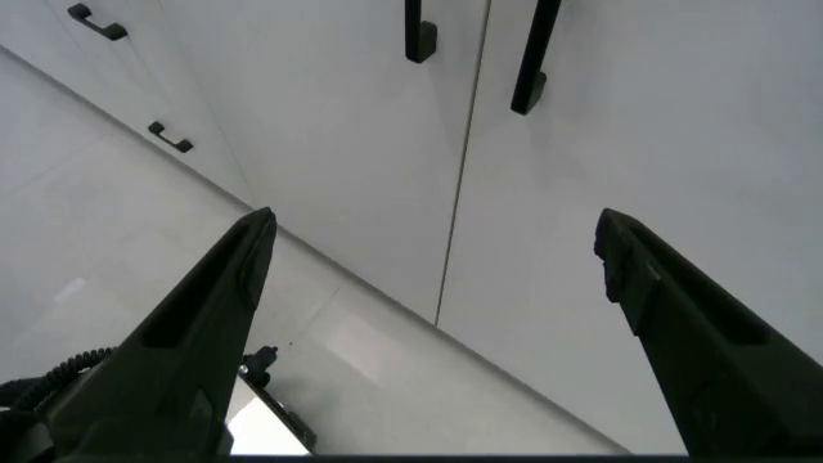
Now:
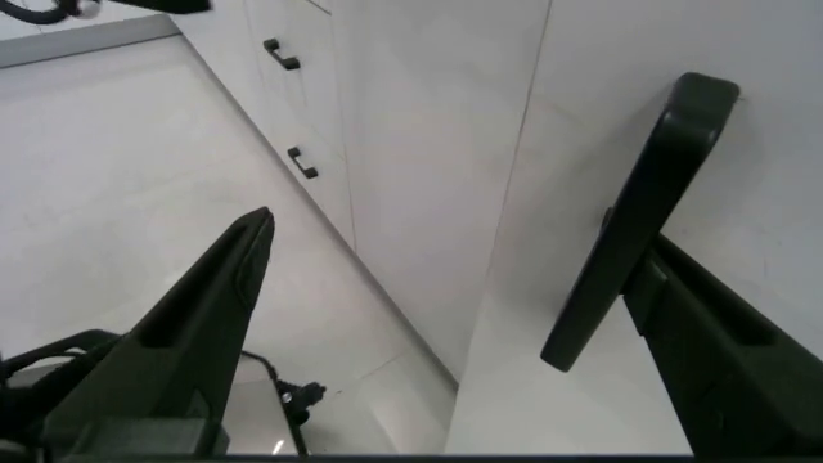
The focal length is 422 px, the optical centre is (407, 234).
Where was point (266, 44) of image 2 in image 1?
[73, 11]
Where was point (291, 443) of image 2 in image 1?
[261, 403]
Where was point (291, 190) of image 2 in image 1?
[169, 168]
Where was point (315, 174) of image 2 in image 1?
[189, 146]
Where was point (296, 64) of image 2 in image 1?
[122, 33]
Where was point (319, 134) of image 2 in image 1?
[178, 104]
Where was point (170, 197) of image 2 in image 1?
[27, 214]
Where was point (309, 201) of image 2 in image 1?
[193, 173]
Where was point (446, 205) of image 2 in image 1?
[333, 149]
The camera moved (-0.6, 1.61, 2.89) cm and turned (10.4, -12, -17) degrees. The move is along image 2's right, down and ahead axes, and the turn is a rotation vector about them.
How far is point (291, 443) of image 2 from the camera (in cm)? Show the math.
In image 1: (261, 403)
Lens distortion: small
Corrected for the turn = (261, 403) rotated by (-10.4, 12, 17) degrees = (291, 444)
Disparity in y = 444 - 443 = 1 px, too small to triangulate
Estimated depth ~ 46.4 cm
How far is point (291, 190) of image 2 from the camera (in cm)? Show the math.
In image 1: (169, 168)
Lens distortion: small
Corrected for the turn = (169, 168) rotated by (-10.4, 12, 17) degrees = (293, 199)
Disparity in y = 199 - 190 = 9 px, too small to triangulate
Estimated depth ~ 105.1 cm
